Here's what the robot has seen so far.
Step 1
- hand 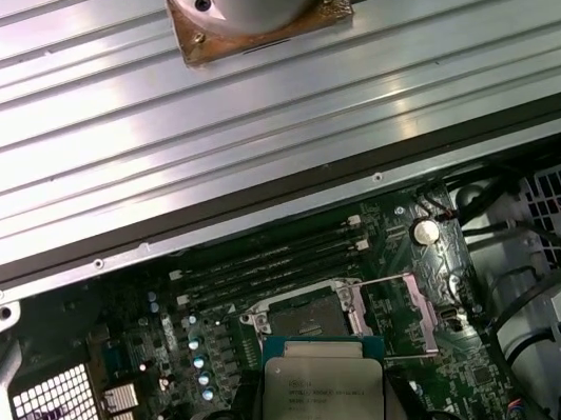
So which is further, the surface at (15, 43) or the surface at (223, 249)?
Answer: The surface at (15, 43).
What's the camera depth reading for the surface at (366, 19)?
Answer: Around 38.3 centimeters.
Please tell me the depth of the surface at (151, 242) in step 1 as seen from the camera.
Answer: Around 19.7 centimeters.
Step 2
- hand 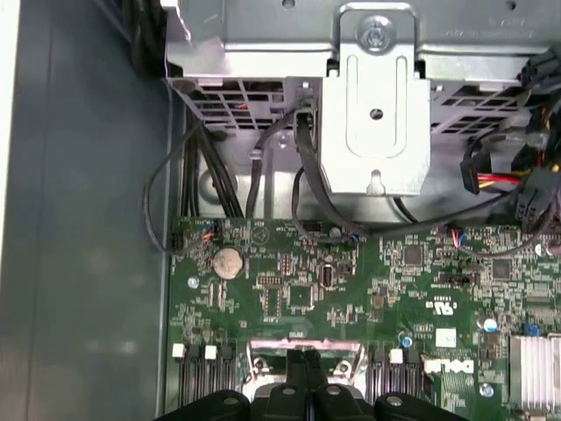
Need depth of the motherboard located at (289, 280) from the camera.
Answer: Around 23.2 centimeters.
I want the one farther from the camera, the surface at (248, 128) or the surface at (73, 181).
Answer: The surface at (248, 128).
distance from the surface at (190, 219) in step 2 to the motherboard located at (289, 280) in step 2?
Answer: Around 7.9 centimeters.
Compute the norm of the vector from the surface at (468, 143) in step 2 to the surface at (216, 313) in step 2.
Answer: Around 21.4 centimeters.
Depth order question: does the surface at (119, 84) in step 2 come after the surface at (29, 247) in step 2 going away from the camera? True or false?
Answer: True.
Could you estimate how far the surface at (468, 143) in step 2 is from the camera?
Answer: Around 24.7 centimeters.
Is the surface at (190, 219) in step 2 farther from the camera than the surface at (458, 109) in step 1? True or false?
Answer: False.
